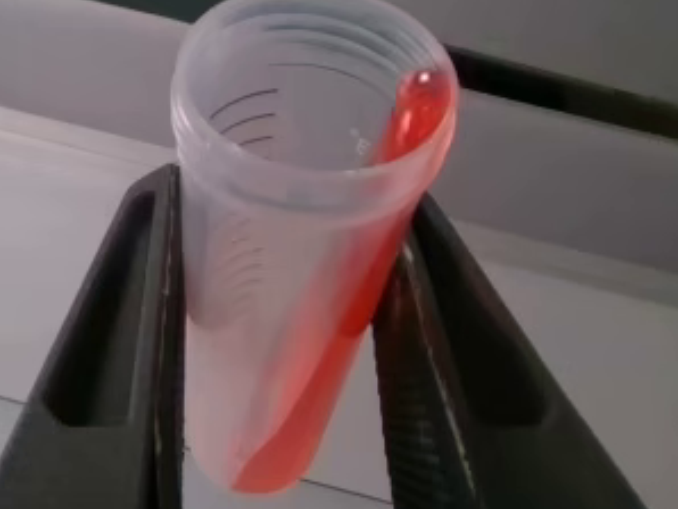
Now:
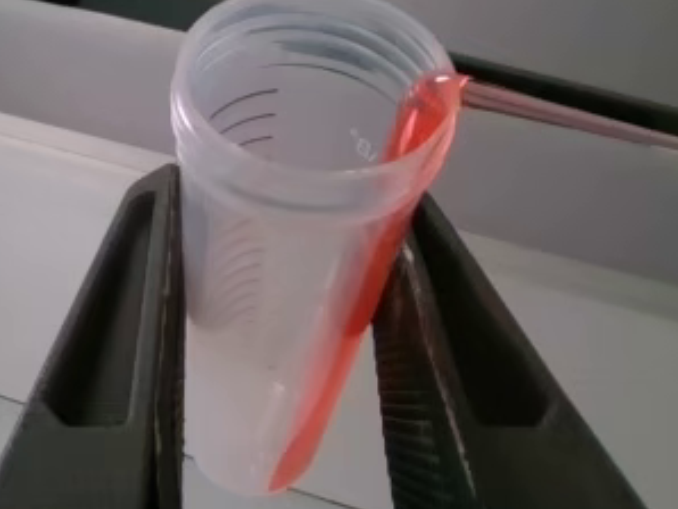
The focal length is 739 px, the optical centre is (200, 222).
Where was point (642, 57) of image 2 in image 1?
[552, 31]
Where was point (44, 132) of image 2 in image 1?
out of view
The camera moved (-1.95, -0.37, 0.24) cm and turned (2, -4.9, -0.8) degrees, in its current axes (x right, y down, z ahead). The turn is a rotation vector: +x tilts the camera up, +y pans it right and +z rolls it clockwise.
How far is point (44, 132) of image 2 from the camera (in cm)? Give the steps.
Same point in image 1: out of view, so can't triangulate
Depth by eye ~ 92.7 cm
